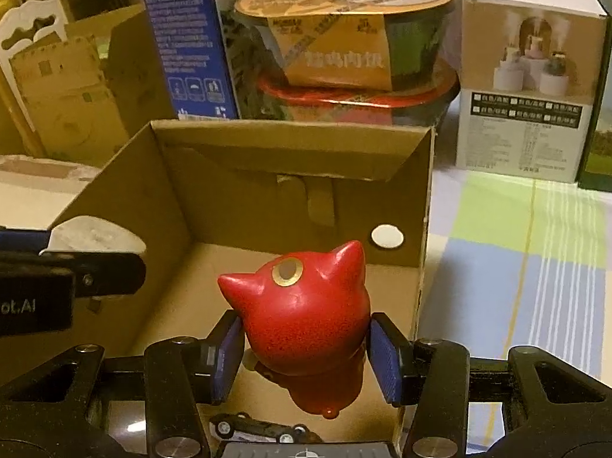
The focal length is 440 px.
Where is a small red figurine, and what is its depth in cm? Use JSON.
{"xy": [301, 309], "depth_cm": 12.3}
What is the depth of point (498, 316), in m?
0.298
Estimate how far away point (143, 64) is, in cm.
105.8
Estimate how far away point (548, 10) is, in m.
0.294
